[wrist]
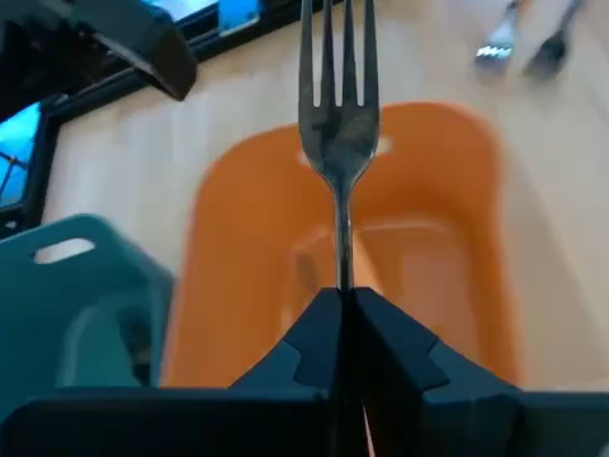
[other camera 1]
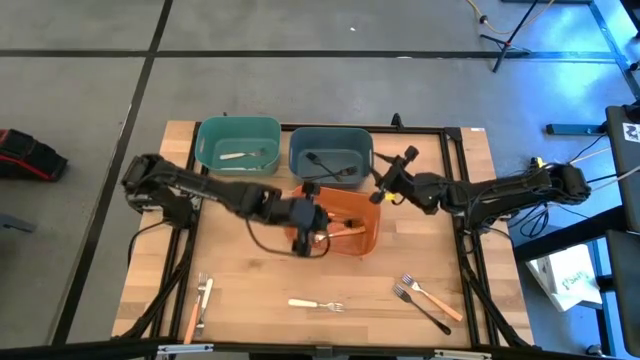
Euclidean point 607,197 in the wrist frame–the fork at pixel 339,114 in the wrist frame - 27.1cm.
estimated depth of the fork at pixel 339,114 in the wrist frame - 11.0cm.
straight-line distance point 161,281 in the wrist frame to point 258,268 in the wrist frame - 7.8cm.
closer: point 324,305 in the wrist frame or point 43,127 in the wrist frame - Point 324,305 in the wrist frame.
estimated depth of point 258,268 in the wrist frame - 31.1cm.
